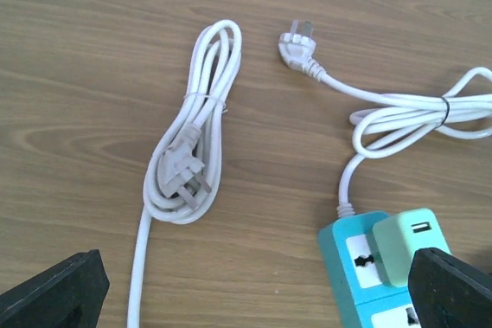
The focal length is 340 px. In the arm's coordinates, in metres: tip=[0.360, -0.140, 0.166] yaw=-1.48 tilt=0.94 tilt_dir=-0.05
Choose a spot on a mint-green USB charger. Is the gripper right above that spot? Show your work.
Mint-green USB charger: at (412, 230)
Where the gripper would land: (215, 304)
Offset right in the picture: about 0.107 m
Offset up in the picture: about 0.034 m
Picture right, in the arm's axes = (cos(yaw), sin(yaw)) = (cos(-1.48), sin(-1.48)) = (0.091, -0.996)
Picture up, in the arm's axes = (-sin(yaw), cos(yaw)) = (0.996, 0.091)
Move = offset right * picture right + offset up * picture up = 0.107 * (0.091, -0.996) + 0.034 * (0.996, 0.091) = (0.044, -0.103) m
New position = tip + move = (0.360, -0.140) + (0.044, -0.103) = (0.404, -0.243) m
Length of the move = sqrt(0.044^2 + (-0.103)^2) = 0.112 m
Lined up (within 0.02 m)? 0.112 >= 0.02, so no
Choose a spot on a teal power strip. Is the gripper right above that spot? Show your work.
Teal power strip: at (368, 249)
Where the gripper would land: (215, 304)
Offset right in the picture: about 0.100 m
Offset up in the picture: about 0.033 m
Picture right, in the arm's axes = (cos(yaw), sin(yaw)) = (cos(-1.48), sin(-1.48)) = (0.091, -0.996)
Picture up, in the arm's axes = (-sin(yaw), cos(yaw)) = (0.996, 0.091)
Move = offset right * picture right + offset up * picture up = 0.100 * (0.091, -0.996) + 0.033 * (0.996, 0.091) = (0.042, -0.097) m
New position = tip + move = (0.360, -0.140) + (0.042, -0.097) = (0.402, -0.237) m
Length of the move = sqrt(0.042^2 + (-0.097)^2) = 0.106 m
Lined up (within 0.02 m)? 0.106 >= 0.02, so no
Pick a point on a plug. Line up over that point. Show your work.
Plug: at (180, 168)
Where the gripper would land: (215, 304)
Offset right in the picture: about -0.031 m
Offset up in the picture: about 0.083 m
Picture right, in the arm's axes = (cos(yaw), sin(yaw)) = (cos(-1.48), sin(-1.48)) = (0.091, -0.996)
Picture up, in the arm's axes = (-sin(yaw), cos(yaw)) = (0.996, 0.091)
Move = offset right * picture right + offset up * picture up = -0.031 * (0.091, -0.996) + 0.083 * (0.996, 0.091) = (0.080, 0.038) m
New position = tip + move = (0.360, -0.140) + (0.080, 0.038) = (0.440, -0.102) m
Length of the move = sqrt(0.080^2 + 0.038^2) = 0.089 m
Lined up before moving (within 0.02 m)? 0.089 >= 0.02, so no
